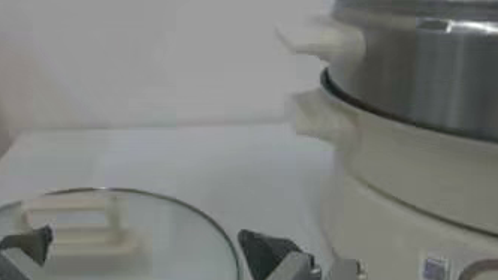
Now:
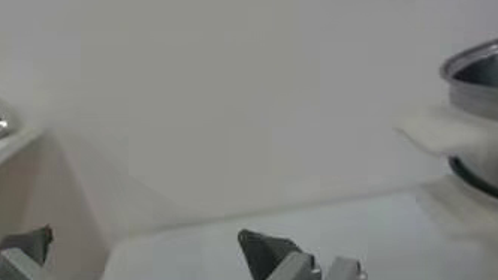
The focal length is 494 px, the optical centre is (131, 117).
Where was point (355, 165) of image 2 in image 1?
[259, 90]
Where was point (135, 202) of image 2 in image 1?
[45, 98]
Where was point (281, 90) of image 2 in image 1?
[203, 5]
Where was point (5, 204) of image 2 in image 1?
out of view
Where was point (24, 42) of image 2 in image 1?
out of view
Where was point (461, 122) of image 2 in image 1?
[329, 27]
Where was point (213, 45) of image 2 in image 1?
out of view
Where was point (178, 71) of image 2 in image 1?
out of view
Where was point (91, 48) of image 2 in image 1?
out of view
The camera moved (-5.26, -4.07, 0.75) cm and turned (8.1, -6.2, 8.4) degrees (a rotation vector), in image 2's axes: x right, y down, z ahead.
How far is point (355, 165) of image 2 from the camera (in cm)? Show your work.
Same point in image 1: (259, 90)
Lens distortion: small
Without the rotation = (259, 90) rotated by (-8.1, 6.2, -8.4) degrees = (317, 137)
Parallax in x = 317 - 355 = -38 px
Pixels from centre = 317 - 131 = 186 px
Depth = (focal length * move right - pixels from centre * move ahead) / parallax = (494 * (-5.26) - 186 * 0.75) / (-38) = (-2598.44 - 139.5) / (-38) = -2737.94 / (-38) = 72.1 cm
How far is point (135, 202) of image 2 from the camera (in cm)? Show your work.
Same point in image 1: (45, 98)
Lens distortion: small
Without the rotation = (45, 98) rotated by (-8.1, 6.2, -8.4) degrees = (102, 176)
Parallax in x = 102 - 135 = -33 px
Pixels from centre = 102 - 131 = -29 px
Depth = (focal length * move right - pixels from centre * move ahead) / parallax = (494 * (-5.26) - (-29) * 0.75) / (-33) = (-2598.44 - (-21.75)) / (-33) = -2576.69 / (-33) = 78.1 cm
